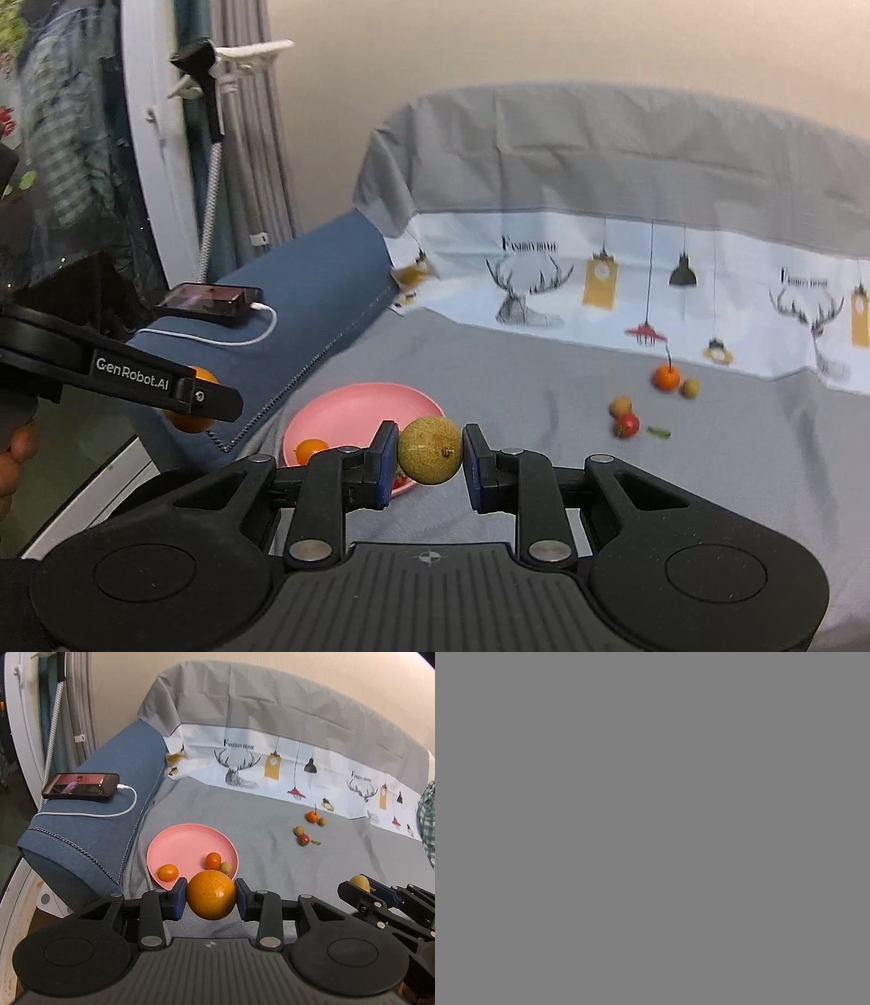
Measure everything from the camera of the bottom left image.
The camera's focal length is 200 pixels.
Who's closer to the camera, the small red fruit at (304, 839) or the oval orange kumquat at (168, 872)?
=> The oval orange kumquat.
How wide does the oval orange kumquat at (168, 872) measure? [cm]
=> 4.5 centimetres.
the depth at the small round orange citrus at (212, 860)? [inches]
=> 16.7 inches.
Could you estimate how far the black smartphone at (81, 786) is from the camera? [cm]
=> 32.6 centimetres.
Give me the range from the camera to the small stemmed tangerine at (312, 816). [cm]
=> 60.8 centimetres.
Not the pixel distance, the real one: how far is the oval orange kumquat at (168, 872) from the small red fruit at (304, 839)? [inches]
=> 15.1 inches.
